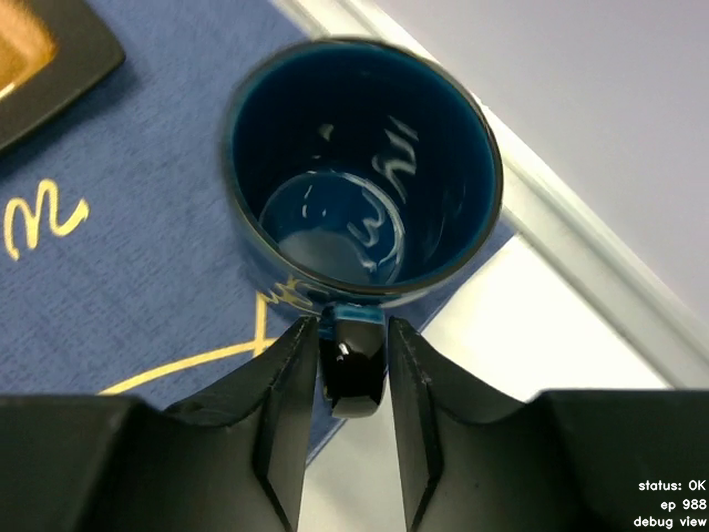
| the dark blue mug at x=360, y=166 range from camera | 18 cm |
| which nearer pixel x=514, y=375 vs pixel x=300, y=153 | pixel x=300, y=153 |
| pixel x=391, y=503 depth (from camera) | 18 cm |
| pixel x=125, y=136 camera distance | 20 cm |
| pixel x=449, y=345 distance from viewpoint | 21 cm |
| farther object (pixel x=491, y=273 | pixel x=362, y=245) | pixel x=491, y=273 |
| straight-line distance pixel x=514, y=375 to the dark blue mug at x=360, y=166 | 12 cm |
